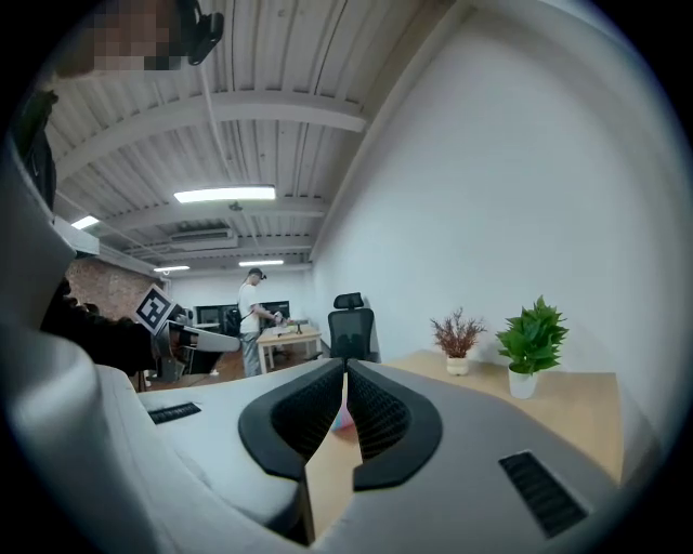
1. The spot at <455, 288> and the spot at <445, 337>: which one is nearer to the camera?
The spot at <445, 337> is nearer the lens.
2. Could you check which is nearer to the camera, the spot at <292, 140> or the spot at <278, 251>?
the spot at <292, 140>
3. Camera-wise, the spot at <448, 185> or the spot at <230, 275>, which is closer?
The spot at <448, 185> is in front.
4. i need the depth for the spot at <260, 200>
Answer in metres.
Maybe 3.32 m.
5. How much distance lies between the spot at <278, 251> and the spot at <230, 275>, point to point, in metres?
The distance is about 2.46 m.
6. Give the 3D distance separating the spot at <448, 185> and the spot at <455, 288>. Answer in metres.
The distance is about 0.75 m.
